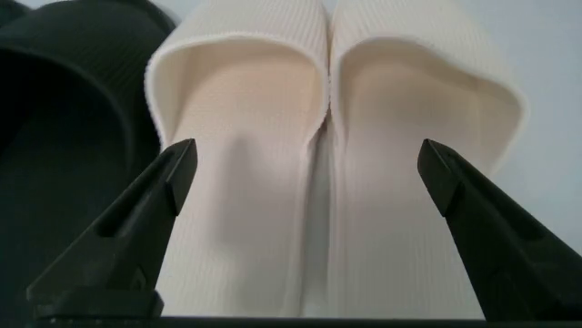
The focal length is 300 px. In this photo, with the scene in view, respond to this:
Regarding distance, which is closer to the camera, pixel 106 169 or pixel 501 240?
pixel 501 240

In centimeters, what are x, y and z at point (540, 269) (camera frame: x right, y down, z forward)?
(5.8, 2.4, 6.8)

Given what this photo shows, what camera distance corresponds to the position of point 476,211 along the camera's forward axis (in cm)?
9.0

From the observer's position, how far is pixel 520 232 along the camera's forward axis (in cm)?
8.2

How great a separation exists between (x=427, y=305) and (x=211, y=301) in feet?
0.37

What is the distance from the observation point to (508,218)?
85 mm

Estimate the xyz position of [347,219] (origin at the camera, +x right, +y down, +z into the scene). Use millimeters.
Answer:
(33, 33, 174)

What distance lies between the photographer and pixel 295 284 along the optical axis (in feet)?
0.52

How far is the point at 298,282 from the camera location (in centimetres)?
16.1

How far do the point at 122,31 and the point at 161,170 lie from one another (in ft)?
0.41

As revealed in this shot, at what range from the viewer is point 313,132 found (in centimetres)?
19.1

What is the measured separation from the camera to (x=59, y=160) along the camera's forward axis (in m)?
0.17

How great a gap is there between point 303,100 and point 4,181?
0.592 ft

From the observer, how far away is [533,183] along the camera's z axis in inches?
7.45

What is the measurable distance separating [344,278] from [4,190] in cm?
19.3

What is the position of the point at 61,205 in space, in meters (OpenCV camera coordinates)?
(-0.122, 0.022, 0.156)

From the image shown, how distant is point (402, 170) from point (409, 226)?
34mm

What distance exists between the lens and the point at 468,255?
0.09 metres

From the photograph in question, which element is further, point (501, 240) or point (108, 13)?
point (108, 13)

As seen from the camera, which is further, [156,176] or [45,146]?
[45,146]

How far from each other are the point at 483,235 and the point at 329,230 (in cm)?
9.6
